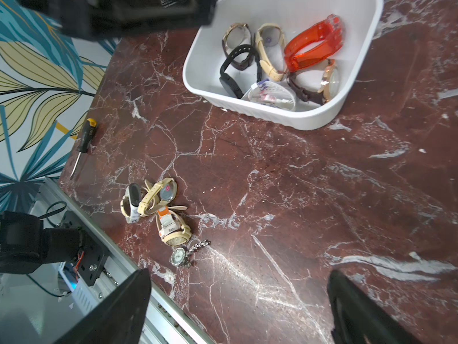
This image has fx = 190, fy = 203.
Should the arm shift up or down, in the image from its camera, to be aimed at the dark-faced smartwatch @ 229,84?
up
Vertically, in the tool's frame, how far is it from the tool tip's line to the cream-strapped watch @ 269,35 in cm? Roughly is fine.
13 cm up
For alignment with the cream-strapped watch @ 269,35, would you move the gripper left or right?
right
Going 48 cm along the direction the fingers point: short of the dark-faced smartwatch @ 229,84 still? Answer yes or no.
no
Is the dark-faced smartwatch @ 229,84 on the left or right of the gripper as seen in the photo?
left
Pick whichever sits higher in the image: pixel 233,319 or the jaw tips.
the jaw tips
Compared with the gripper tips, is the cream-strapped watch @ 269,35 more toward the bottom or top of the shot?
top
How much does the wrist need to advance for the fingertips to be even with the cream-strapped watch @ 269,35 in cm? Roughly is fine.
29 cm
